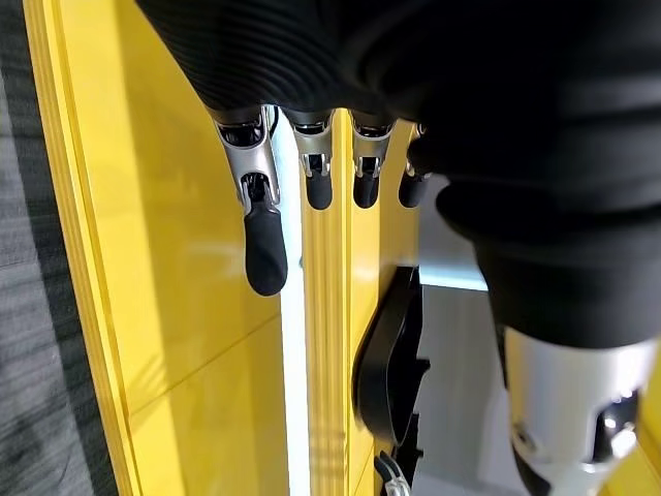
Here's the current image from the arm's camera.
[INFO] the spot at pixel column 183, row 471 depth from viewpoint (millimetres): 485
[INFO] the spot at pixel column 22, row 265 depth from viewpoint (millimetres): 417
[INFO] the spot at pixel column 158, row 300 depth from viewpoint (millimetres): 434
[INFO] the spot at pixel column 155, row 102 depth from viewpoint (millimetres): 415
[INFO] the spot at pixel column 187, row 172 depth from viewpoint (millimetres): 467
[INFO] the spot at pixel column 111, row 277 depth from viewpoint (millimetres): 375
